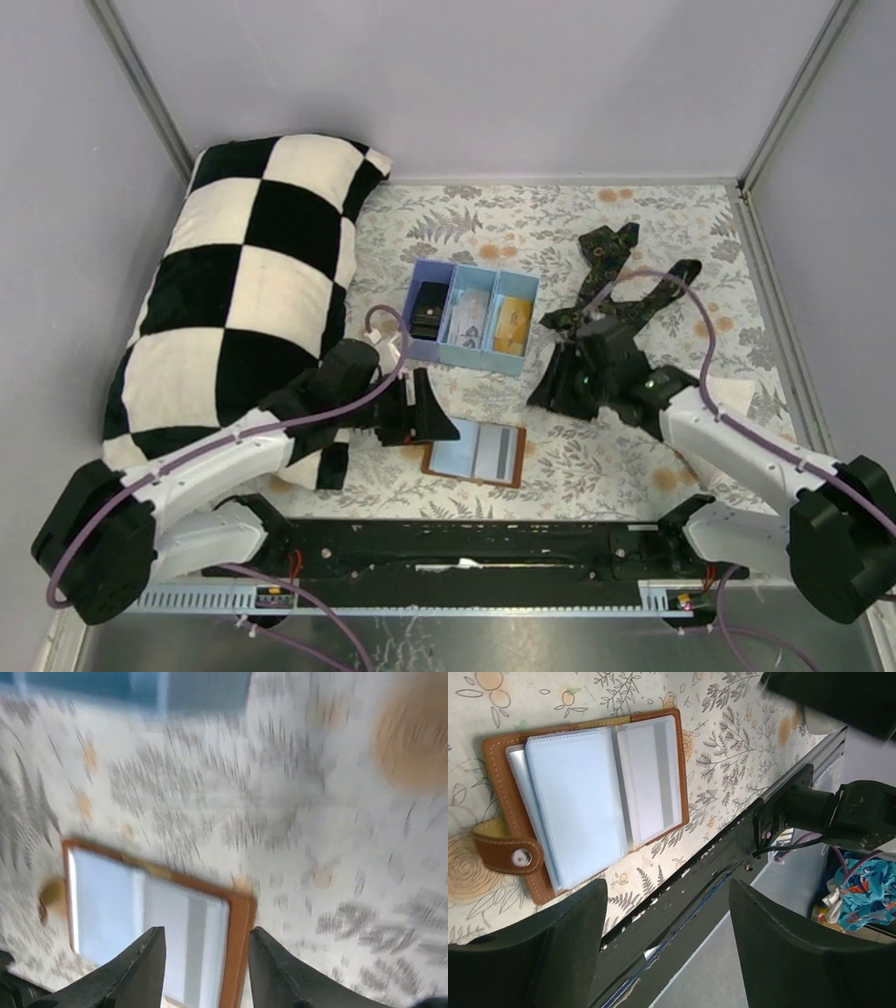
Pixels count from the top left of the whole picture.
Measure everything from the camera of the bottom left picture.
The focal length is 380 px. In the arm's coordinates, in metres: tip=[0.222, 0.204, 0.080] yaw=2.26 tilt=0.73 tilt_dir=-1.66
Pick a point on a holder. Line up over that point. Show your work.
Holder: pixel (205, 944)
Spot straight below the gripper: (280, 877)
Offset right in the picture ≈ -0.043 m
Offset up in the picture ≈ -0.050 m
Picture right, in the arm's axes = (cos(yaw), sin(yaw)) = (cos(2.26), sin(2.26)) = (-0.636, 0.772)
Picture up, in the arm's axes = (-sin(yaw), cos(yaw)) = (-0.772, -0.636)
Move = offset right × picture right + offset up × picture up = -0.043 × (-0.636, 0.772) + (-0.050) × (-0.772, -0.636) = (0.066, -0.001) m
New position = tip + move = (0.222, 0.204) + (0.066, -0.001) = (0.288, 0.203) m
Distance to move = √(0.066² + (-0.001)²) = 0.066 m
Already lined up (within 0.02 m)? 0.066 ≥ 0.02, so no
